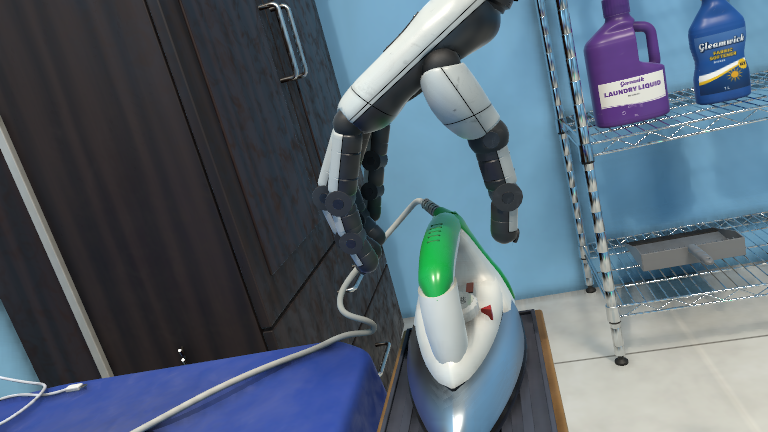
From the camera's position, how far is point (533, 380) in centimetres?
46.0

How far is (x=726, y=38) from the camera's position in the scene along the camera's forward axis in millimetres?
1227

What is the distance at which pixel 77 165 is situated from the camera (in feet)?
2.72

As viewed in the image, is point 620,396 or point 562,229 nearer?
point 620,396

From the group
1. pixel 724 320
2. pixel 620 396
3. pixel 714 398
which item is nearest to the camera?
pixel 714 398

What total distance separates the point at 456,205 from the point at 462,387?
1390mm

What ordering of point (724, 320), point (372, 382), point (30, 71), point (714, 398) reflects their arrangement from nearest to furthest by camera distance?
point (372, 382) → point (30, 71) → point (714, 398) → point (724, 320)

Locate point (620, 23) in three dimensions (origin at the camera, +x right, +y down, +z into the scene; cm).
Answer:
(53.0, -43.2, 125.2)

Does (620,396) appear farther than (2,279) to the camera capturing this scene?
Yes

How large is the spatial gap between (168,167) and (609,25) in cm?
100.7

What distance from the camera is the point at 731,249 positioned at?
1408mm

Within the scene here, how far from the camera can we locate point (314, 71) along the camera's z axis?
4.302 feet

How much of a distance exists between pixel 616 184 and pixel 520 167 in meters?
0.29

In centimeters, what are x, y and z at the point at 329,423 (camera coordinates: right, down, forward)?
(-4.7, 18.0, 48.4)

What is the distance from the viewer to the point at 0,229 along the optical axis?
2.881 feet

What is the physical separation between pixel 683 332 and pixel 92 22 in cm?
146.1

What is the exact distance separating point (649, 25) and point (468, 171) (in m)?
0.66

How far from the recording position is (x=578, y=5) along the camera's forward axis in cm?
155.4

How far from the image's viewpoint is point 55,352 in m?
0.94

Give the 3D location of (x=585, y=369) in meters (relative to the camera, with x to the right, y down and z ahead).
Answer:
(0.503, 0.383, 1.395)

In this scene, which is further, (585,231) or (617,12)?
(585,231)

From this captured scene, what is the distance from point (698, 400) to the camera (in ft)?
3.90

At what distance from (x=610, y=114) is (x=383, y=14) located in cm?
72.5
